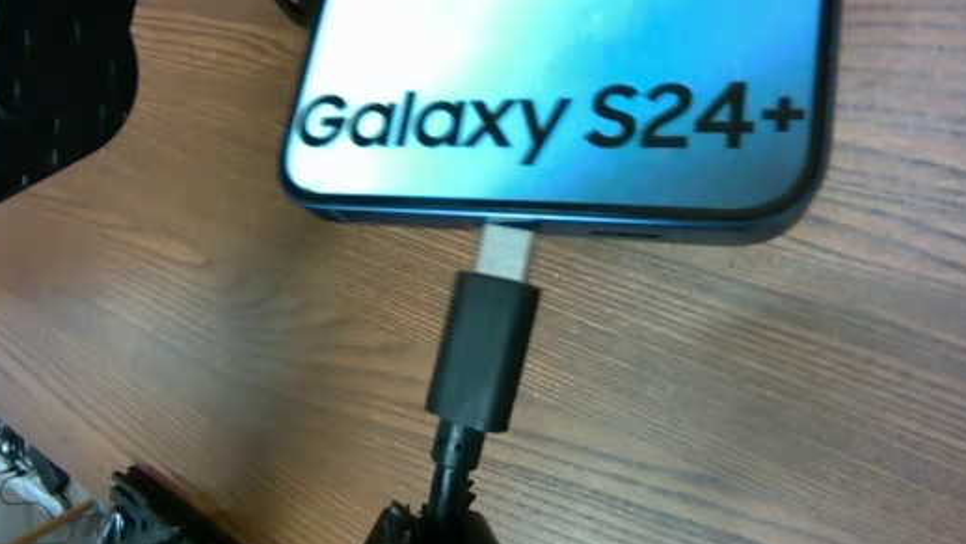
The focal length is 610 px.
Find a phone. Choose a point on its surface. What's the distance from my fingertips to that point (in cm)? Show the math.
Where the fingertips would meet: at (447, 539), depth: about 9.5 cm
Phone: at (563, 108), depth: about 8.1 cm
Ahead = object depth - fingertip depth = 8.1 - 9.5 = -1.4 cm
Right of the fingertips: about 1.6 cm
Down from the fingertips: about -6.3 cm
Straight-line distance = sqrt(ahead^2 + right^2 + down^2) = sqrt((-1.4)^2 + 1.6^2 + (-6.3)^2) = 6.6 cm
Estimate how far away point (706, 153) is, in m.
0.07
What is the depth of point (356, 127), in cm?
9.2
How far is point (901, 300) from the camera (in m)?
0.24
